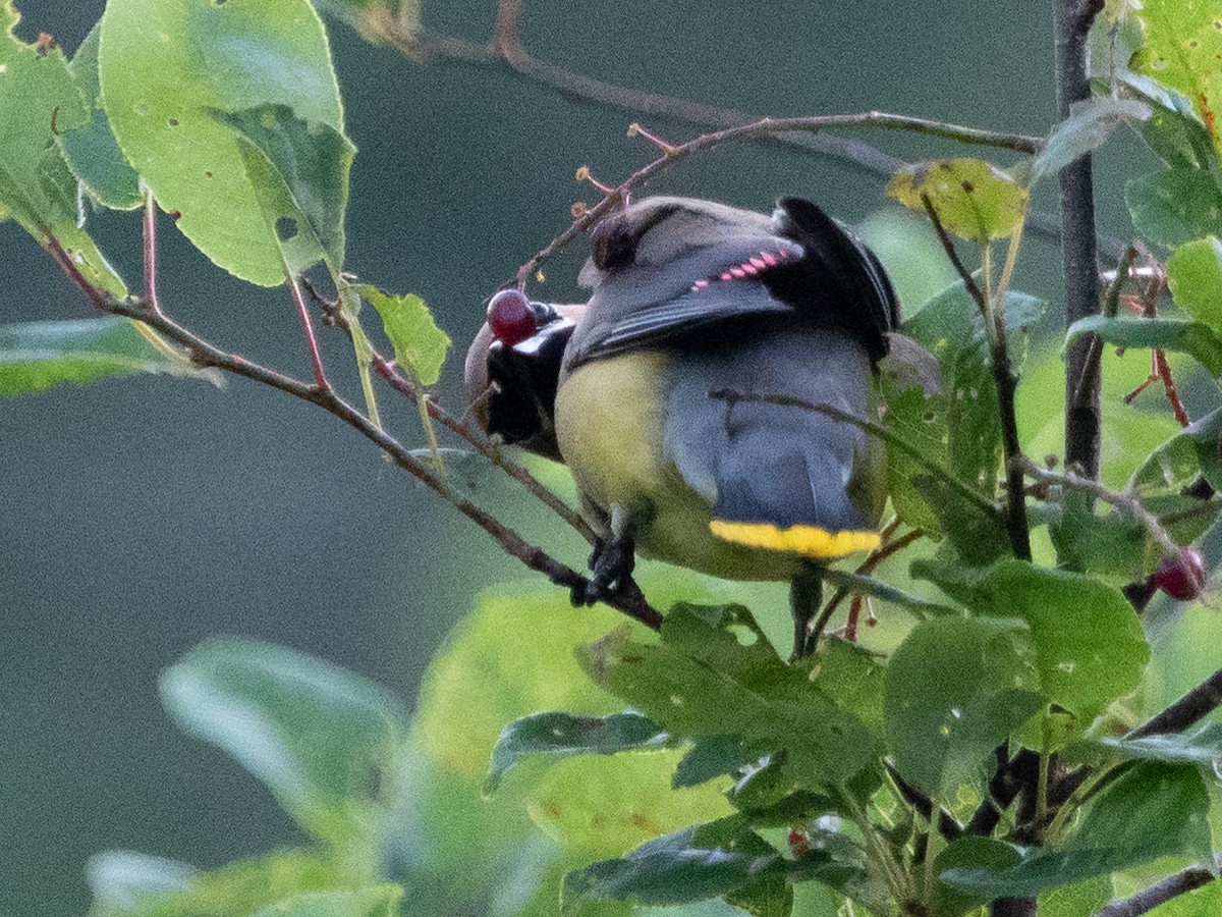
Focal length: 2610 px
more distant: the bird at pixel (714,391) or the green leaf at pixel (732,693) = bird
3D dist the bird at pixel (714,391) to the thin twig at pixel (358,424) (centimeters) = 8.1
